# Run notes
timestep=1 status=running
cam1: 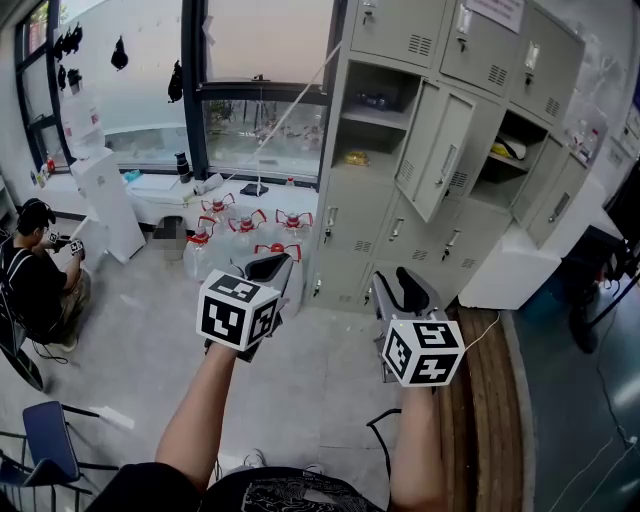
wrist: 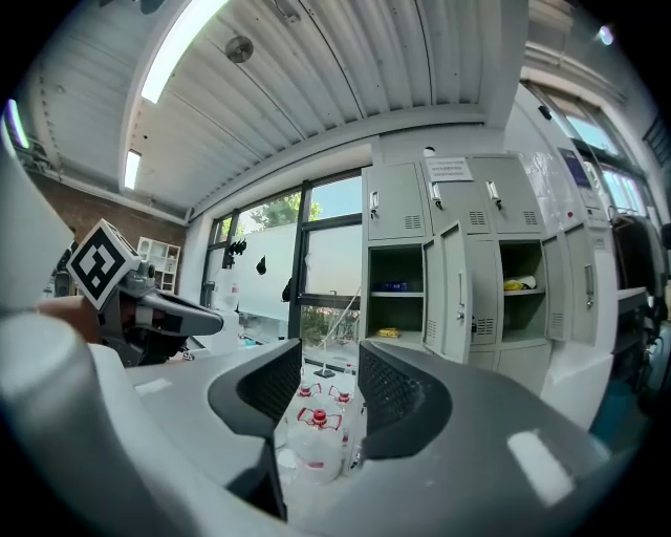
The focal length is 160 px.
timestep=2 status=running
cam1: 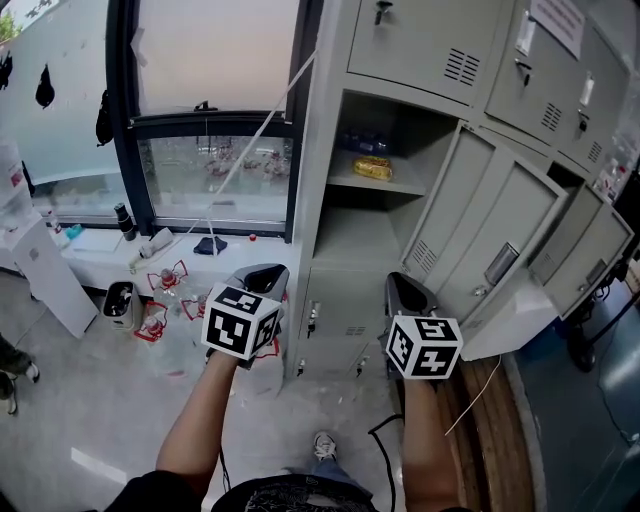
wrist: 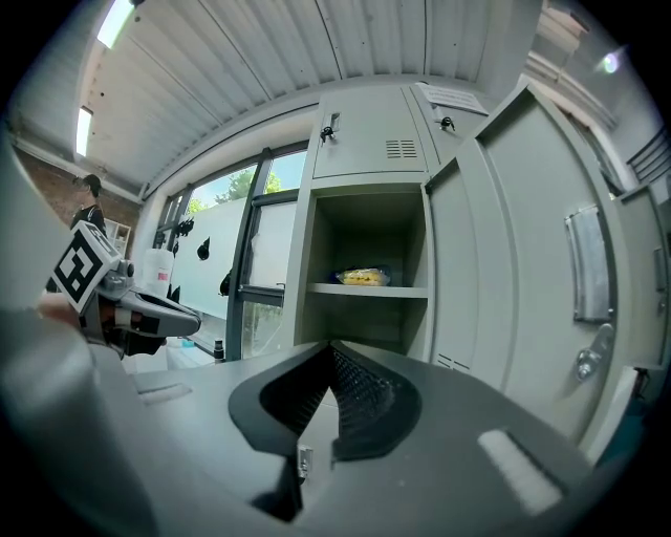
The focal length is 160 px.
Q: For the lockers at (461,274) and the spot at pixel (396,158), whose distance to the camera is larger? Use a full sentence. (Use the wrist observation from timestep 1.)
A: Checking the lockers at (461,274) against the spot at pixel (396,158), the farther from the camera turns out to be the spot at pixel (396,158).
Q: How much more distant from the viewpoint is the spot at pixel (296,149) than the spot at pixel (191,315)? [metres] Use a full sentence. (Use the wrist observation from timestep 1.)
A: The extra depth of the spot at pixel (296,149) over the spot at pixel (191,315) is 1.49 m.
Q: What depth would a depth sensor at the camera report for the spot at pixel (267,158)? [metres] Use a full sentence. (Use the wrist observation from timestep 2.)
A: The range from the camera to the spot at pixel (267,158) is 1.41 m.
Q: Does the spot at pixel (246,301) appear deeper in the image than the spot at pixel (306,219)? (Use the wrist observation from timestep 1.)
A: yes
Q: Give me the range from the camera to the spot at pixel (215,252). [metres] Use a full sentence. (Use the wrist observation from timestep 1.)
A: Along the camera's viewing axis, the spot at pixel (215,252) is 2.82 m out.
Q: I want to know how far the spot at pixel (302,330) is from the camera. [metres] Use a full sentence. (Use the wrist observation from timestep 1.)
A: The range from the camera to the spot at pixel (302,330) is 1.70 m.
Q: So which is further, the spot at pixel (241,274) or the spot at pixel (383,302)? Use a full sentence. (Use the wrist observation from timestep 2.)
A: Ranking the spot at pixel (241,274) and the spot at pixel (383,302) by depth, the farther comes out as the spot at pixel (241,274).
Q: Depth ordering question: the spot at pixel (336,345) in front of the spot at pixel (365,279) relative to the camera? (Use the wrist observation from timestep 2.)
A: yes
